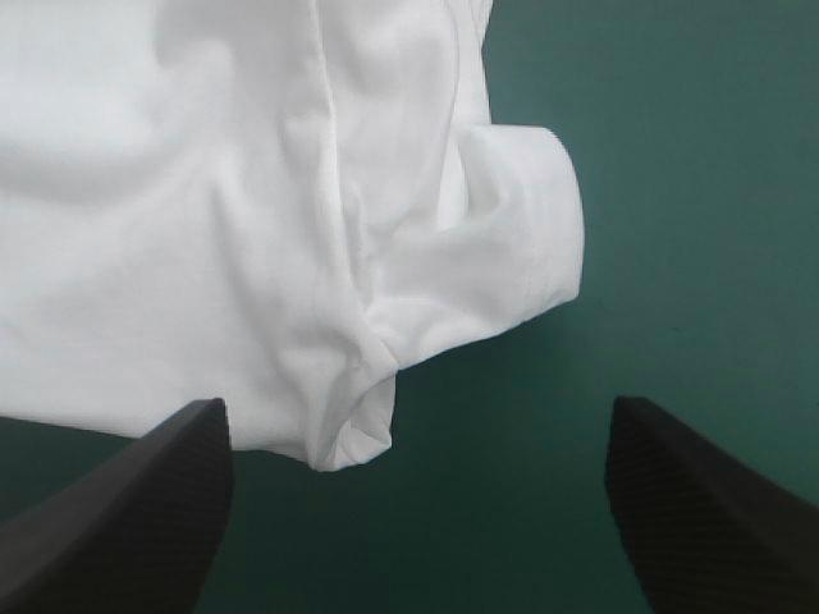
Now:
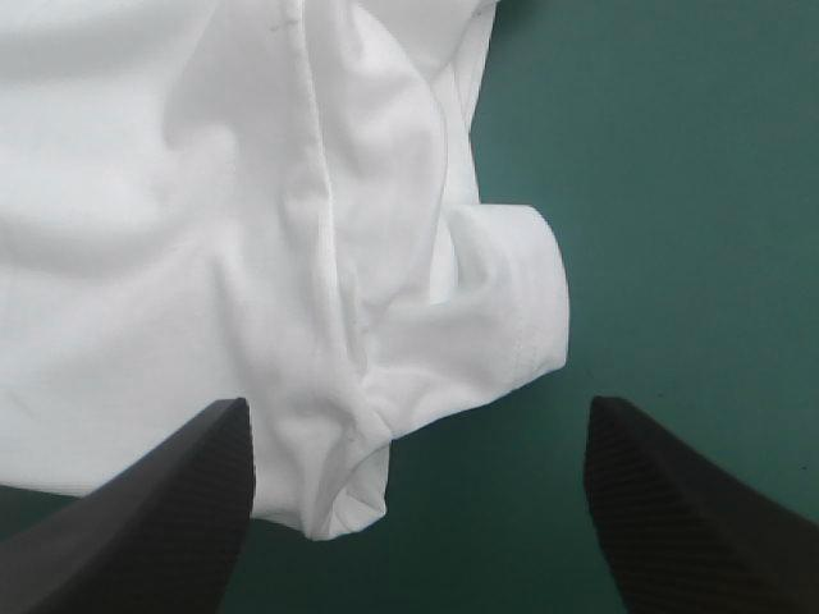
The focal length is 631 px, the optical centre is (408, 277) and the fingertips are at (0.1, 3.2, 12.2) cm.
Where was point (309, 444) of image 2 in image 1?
[313, 375]
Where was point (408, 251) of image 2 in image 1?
[416, 173]
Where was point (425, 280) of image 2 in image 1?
[433, 204]
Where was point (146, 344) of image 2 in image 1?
[144, 273]
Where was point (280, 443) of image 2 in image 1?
[284, 373]
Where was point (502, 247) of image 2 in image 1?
[515, 170]
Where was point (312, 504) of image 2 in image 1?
[317, 435]
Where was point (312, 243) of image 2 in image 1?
[314, 166]
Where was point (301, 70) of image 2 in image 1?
out of view
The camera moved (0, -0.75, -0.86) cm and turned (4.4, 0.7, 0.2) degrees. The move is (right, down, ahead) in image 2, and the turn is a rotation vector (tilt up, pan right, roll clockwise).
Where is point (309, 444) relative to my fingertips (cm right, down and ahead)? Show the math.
In image 1: (313, 375)
Lens distortion: small
With the camera's turn undone = (313, 375) rotated by (-4.4, -0.7, -0.2) degrees = (304, 426)
Parallax in y = 426 - 444 = -18 px
Pixels from centre = 426 - 277 = 149 px
Depth = (focal length * move down - pixels from centre * move ahead) / parallax = (631 * (-0.75) - 149 * (-0.86)) / (-18) = (-473.25 - (-128.14)) / (-18) = -345.11 / (-18) = 19.2 cm
Right of the camera = (x - centre x) * depth / focal length = (309 - 408) * 19.2 / 631 = -3.0 cm
Down from the camera = (y - centre y) * depth / focal length = (444 - 277) * 19.2 / 631 = 5.1 cm
From the fingertips = (right, down, depth) - fingertips = (-3.0, 5.1, 19.2) - (0.1, 3.2, 12.2) = (-3.1, 1.9, 7.0) cm
Between the fingers? no
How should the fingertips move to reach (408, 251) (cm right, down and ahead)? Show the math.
In image 1: (416, 173)
Lens distortion: small
With the camera's turn undone = (416, 173) rotated by (-4.4, -0.7, -0.2) degrees = (408, 222)
Parallax in y = 222 - 251 = -29 px
Pixels from centre = 222 - 277 = -55 px
Depth = (focal length * move down - pixels from centre * move ahead) / parallax = (631 * (-0.75) - (-55) * (-0.86)) / (-29) = (-473.25 - 47.3) / (-29) = -520.55 / (-29) = 17.9 cm
Right of the camera = (x - centre x) * depth / focal length = (408 - 408) * 17.9 / 631 = 0.0 cm
Down from the camera = (y - centre y) * depth / focal length = (251 - 277) * 17.9 / 631 = -0.7 cm
From the fingertips = (right, down, depth) - fingertips = (0.0, -0.7, 17.9) - (0.1, 3.2, 12.2) = (-0.1, -3.9, 5.7) cm
Between the fingers? no
